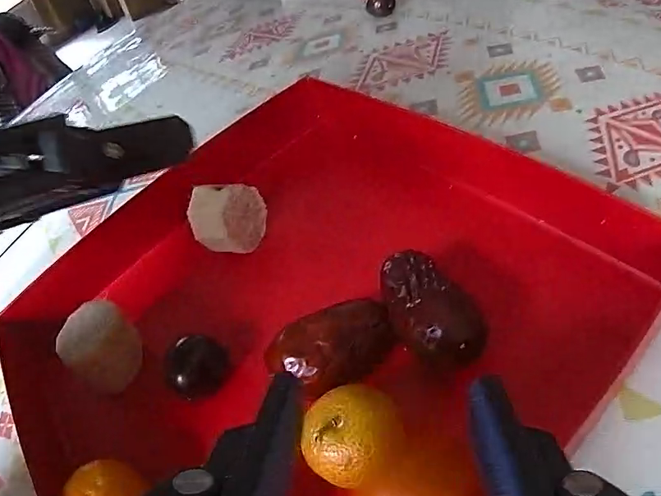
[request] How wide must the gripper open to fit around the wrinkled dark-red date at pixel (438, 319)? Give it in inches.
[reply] 1
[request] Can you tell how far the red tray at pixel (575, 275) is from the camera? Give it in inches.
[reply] 8
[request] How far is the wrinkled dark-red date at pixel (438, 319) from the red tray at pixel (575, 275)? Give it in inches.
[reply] 3
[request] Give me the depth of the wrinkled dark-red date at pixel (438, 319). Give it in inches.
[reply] 6
